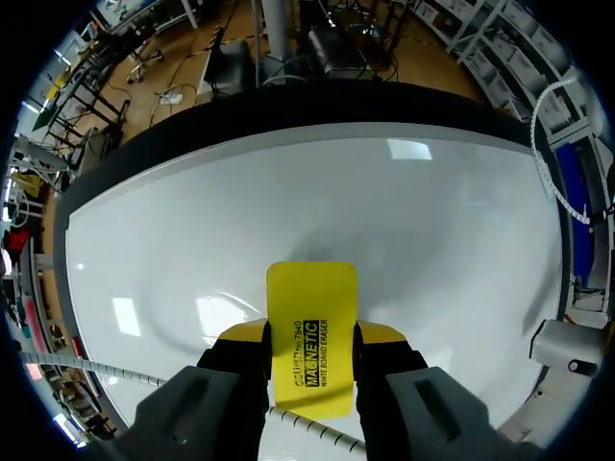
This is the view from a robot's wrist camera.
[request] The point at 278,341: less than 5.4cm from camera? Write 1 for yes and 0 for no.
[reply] 0
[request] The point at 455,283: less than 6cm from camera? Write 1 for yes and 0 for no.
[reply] 0
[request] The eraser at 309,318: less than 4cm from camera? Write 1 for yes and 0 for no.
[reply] 0
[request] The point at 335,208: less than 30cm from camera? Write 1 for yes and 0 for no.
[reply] 1
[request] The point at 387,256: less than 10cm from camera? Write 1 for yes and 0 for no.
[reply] 0
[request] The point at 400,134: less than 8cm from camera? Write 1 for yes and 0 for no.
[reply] 0
